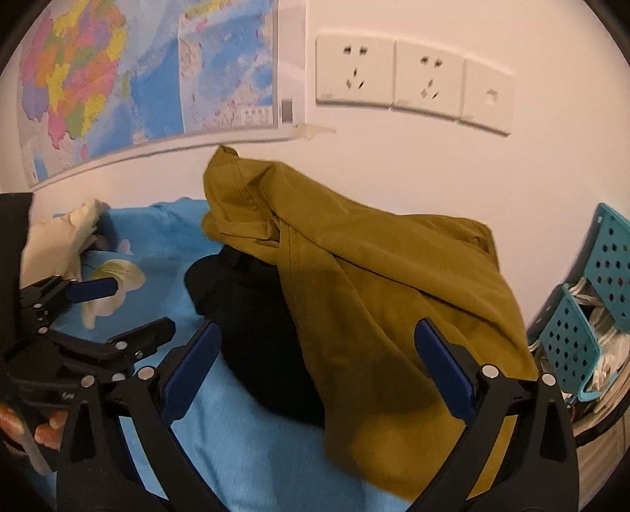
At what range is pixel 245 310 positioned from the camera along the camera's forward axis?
0.175 m

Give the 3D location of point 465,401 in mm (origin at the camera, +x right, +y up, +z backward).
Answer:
(50, -49, -60)

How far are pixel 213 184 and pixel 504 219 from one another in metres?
0.379

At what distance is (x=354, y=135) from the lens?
0.816ft

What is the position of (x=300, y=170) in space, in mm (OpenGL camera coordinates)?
(-19, 104, -283)

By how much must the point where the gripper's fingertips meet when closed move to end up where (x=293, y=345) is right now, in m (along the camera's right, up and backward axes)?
(-0.017, -0.025, -0.031)

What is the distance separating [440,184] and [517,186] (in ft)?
0.407

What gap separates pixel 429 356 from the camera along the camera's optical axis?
92 mm

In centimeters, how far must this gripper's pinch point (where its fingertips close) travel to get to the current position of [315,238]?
8.1

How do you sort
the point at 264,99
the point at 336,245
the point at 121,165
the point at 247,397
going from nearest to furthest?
1. the point at 247,397
2. the point at 336,245
3. the point at 264,99
4. the point at 121,165

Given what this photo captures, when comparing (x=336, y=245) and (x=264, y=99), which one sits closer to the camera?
(x=336, y=245)

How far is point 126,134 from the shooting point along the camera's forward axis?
0.866ft

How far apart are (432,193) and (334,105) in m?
0.158

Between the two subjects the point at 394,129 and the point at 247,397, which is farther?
the point at 394,129

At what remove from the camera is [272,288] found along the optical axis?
0.186 meters

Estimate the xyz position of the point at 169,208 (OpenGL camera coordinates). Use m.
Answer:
(-0.217, 0.071, -0.309)

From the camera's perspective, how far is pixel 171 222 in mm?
316

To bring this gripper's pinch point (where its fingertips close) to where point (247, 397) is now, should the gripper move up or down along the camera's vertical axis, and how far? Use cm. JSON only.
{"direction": "down", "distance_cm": 6.0}

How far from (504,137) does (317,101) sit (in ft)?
0.771

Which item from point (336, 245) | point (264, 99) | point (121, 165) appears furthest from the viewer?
point (121, 165)

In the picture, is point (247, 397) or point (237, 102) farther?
point (237, 102)

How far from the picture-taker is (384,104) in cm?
22.1

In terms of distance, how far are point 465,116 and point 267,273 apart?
274 mm

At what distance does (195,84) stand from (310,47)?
15.0 centimetres

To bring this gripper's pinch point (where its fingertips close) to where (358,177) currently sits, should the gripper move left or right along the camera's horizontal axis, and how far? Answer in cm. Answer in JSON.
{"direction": "right", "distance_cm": 4.9}

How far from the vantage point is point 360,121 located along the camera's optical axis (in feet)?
0.779

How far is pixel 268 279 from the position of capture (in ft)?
0.631
